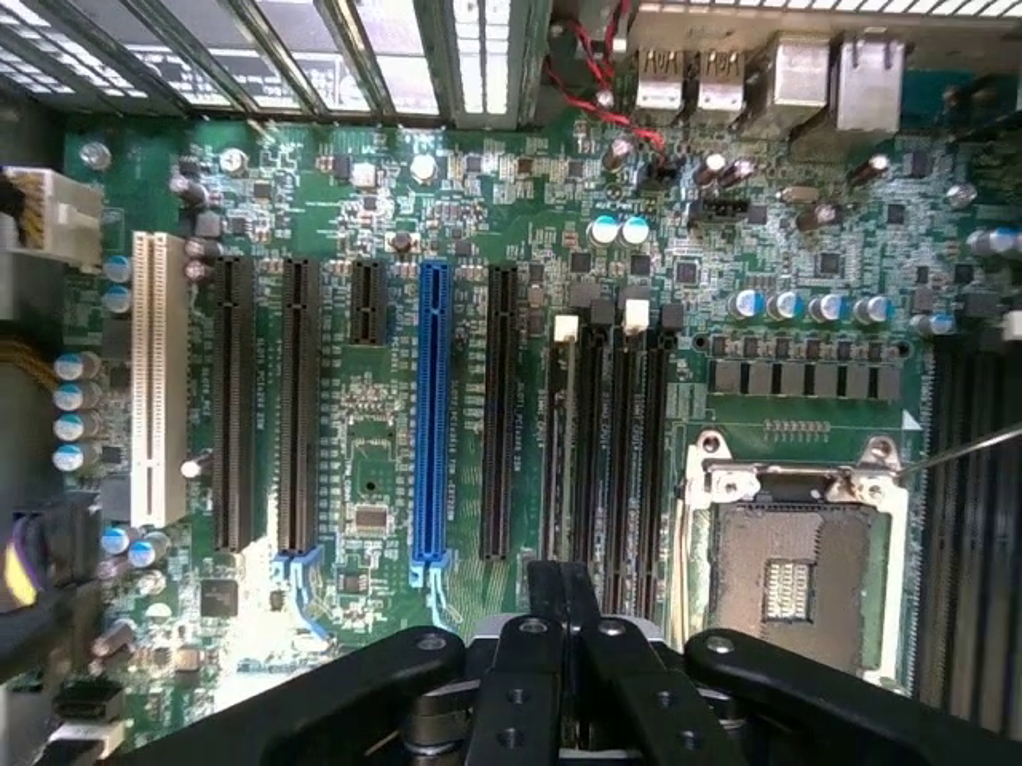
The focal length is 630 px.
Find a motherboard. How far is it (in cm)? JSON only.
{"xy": [417, 363], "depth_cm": 19.1}
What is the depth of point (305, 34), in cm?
14.3
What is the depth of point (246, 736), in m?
0.08
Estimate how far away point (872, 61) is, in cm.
16.7
